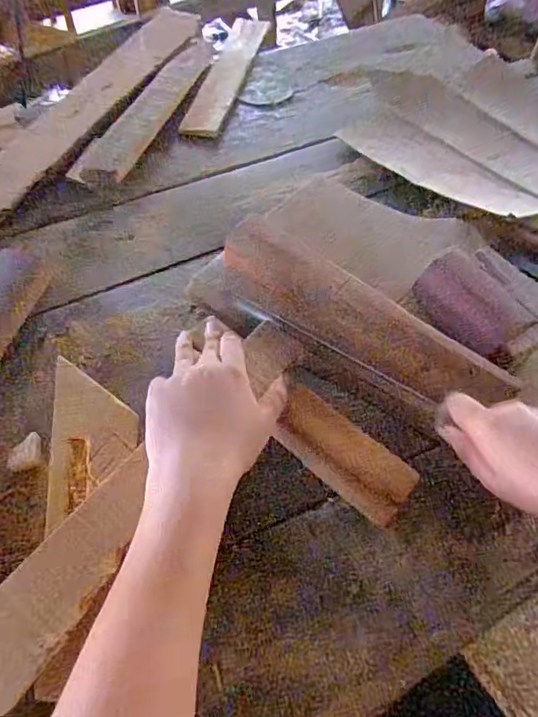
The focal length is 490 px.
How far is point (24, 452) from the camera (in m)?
0.387
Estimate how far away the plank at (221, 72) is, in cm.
76.8
